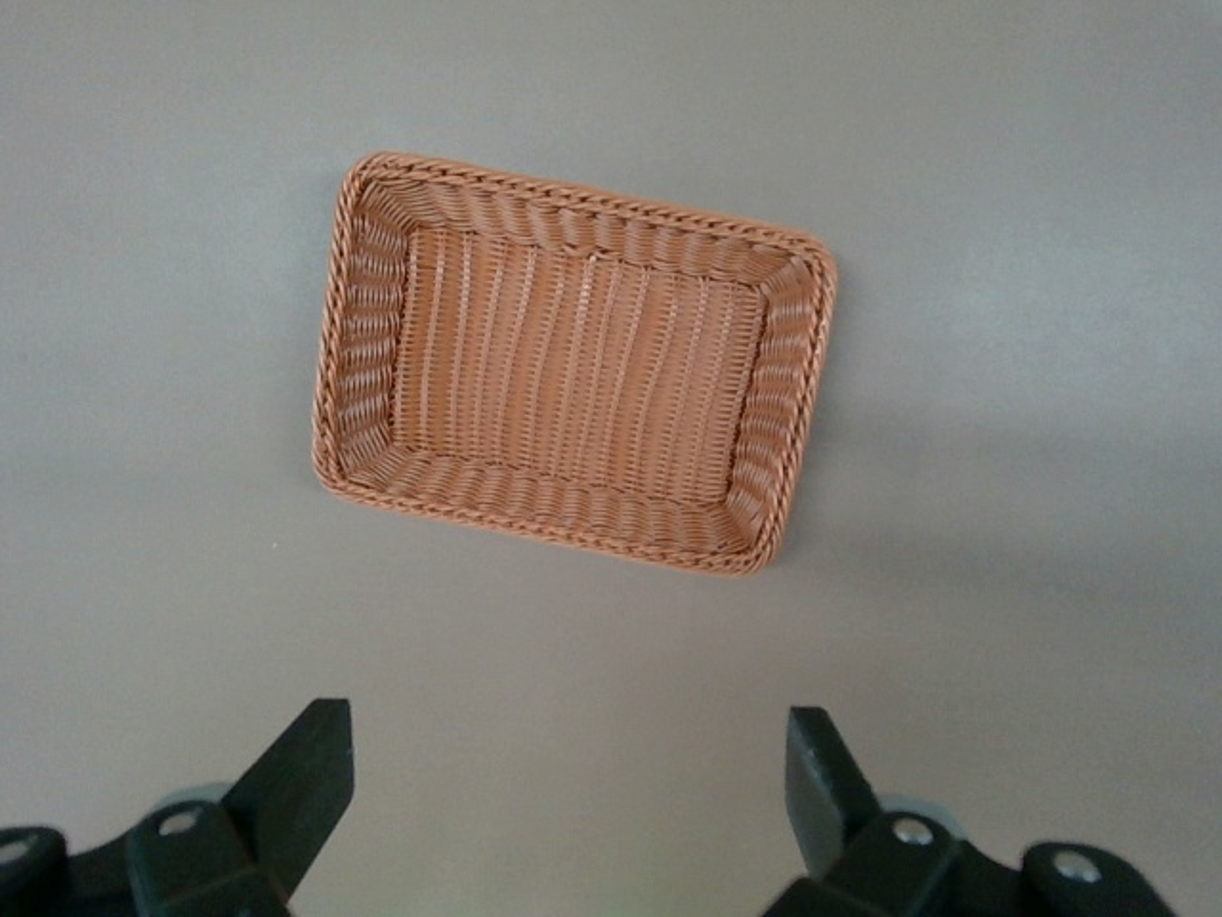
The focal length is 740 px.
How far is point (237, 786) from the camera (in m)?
0.117
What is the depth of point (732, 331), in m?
0.559
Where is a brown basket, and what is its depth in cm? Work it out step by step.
Pixel: (569, 363)
Edges: (325, 315), (810, 412)
Size in pixels = √((810 - 325)² + (412 - 315)²) = 495 px
True size ≈ 34.3 cm
Distance = focal length · true size / size in pixels = 740 · 34.3 / 495 = 51.3 cm
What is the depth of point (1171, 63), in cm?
52.1
